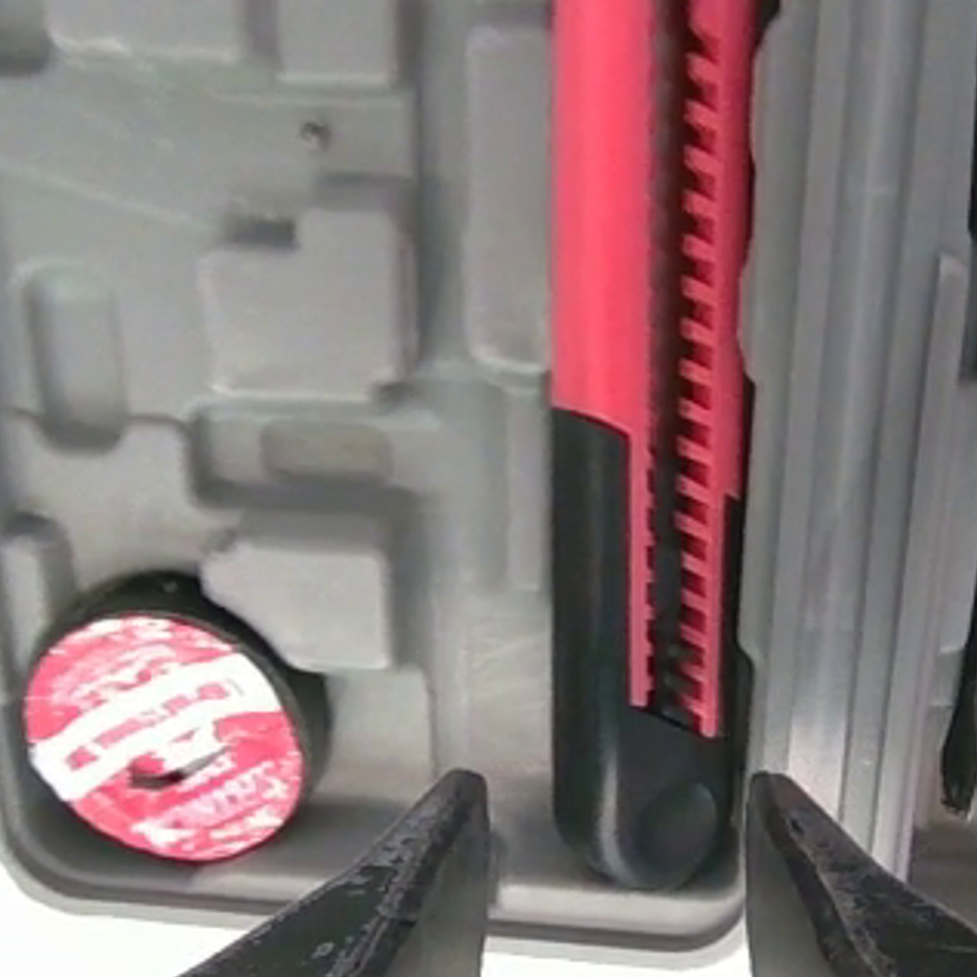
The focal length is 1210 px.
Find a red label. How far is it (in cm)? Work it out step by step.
Location: (164, 738)
Edges: (23, 735), (303, 735)
Apparent size = 303 - 23 = 280 px
Actual size ≈ 4.3 cm
Distance = focal length · actual size / apparent size = 1210 · 4.3 / 280 = 18.6 cm
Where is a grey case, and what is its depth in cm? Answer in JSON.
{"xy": [127, 257], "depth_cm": 16.3}
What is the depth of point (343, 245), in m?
0.15
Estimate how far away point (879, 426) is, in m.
0.15
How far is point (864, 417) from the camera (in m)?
0.15
